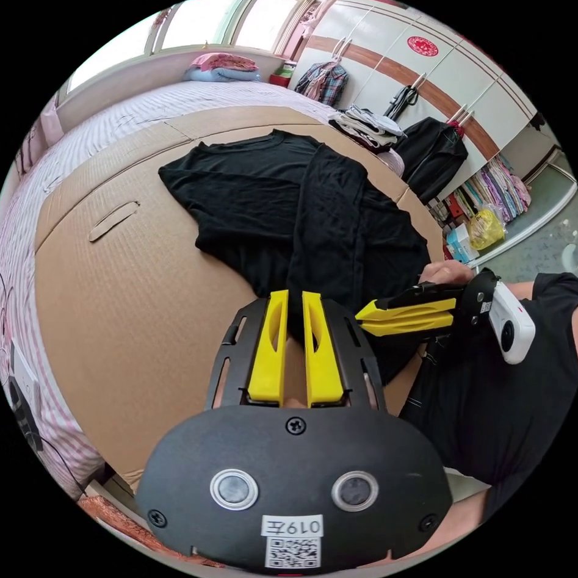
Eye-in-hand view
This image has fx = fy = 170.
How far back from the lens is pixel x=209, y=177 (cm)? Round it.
28 centimetres.

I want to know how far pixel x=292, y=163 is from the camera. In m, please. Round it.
0.38 metres.

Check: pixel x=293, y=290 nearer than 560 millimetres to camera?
Yes.

